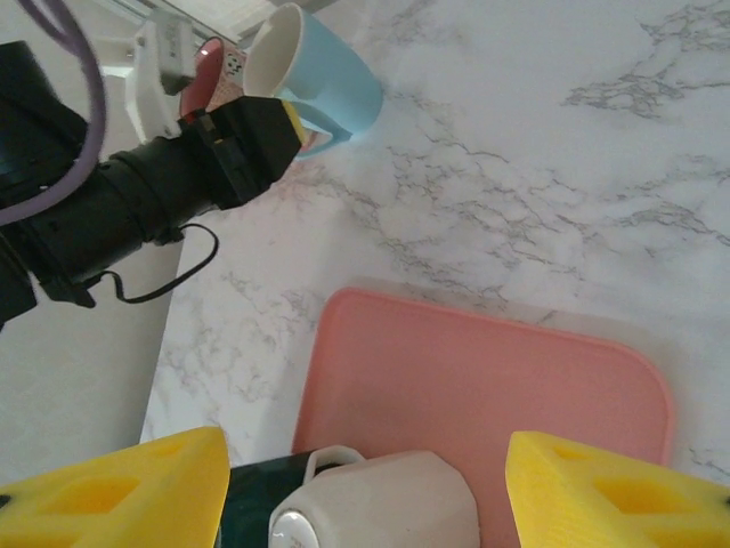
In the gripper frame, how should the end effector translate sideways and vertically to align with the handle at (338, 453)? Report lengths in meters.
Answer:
In the gripper's own frame, pointing the fingers straight at the handle at (338, 453) calls for a shift of 0.022 m left and 0.183 m down.
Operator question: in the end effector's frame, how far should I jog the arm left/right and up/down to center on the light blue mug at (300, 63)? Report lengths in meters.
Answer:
Move the gripper 0.052 m left and 0.078 m up.
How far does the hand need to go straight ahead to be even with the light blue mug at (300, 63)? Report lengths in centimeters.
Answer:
Approx. 30.4 cm.
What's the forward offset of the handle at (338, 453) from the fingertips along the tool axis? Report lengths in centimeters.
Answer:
Still 17.6 cm.
